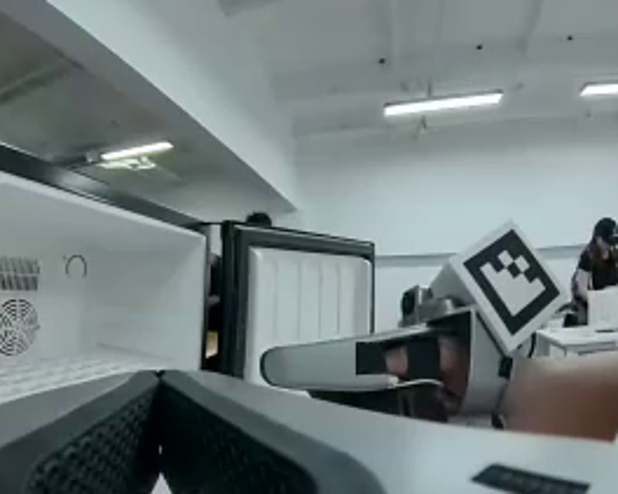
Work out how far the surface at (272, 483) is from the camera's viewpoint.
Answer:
7.1 cm.
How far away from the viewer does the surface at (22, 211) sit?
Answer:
25.8 cm.
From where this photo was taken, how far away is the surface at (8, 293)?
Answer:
35.8 cm.
